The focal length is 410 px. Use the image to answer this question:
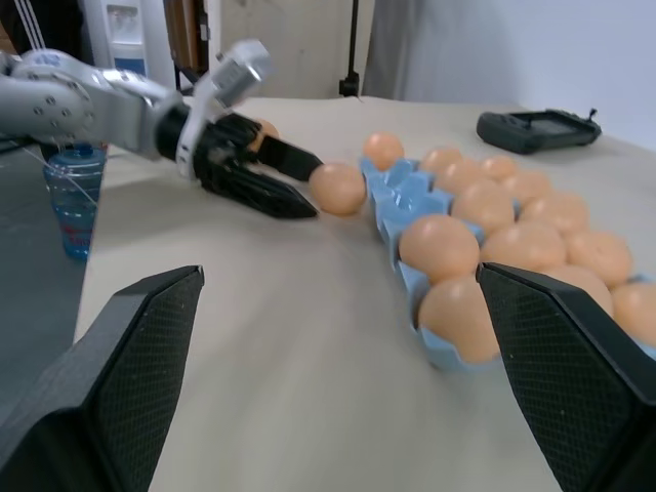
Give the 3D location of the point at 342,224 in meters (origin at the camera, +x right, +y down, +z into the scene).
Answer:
(0.017, -0.015, 0.314)

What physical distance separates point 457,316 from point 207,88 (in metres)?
0.245

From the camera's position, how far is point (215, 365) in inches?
7.26

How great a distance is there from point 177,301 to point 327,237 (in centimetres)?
21.5

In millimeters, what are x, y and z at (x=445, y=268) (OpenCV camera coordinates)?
(65, 13, 210)

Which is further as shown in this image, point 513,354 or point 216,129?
point 216,129

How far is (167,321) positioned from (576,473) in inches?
3.03

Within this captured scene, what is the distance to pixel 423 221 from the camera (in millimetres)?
228

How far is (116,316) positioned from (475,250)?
0.190 meters

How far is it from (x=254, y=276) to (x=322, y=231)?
0.247 feet

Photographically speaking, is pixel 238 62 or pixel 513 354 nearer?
pixel 513 354

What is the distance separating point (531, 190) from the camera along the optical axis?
1.003 feet

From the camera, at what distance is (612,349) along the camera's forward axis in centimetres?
6.3

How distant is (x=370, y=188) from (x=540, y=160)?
0.358 m

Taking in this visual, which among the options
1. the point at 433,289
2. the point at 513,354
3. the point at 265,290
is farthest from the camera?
the point at 265,290

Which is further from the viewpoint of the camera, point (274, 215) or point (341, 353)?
point (274, 215)

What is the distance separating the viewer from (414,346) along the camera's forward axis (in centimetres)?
20.8

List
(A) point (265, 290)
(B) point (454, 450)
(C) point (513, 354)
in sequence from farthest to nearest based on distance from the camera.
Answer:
(A) point (265, 290) > (B) point (454, 450) > (C) point (513, 354)

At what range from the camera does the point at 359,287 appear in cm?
24.8

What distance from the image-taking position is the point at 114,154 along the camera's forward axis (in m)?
0.395

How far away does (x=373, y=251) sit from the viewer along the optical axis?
0.936 ft

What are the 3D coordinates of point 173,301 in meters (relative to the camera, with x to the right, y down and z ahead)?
(-0.030, 0.012, 0.082)

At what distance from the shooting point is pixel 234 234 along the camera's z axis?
0.941 ft
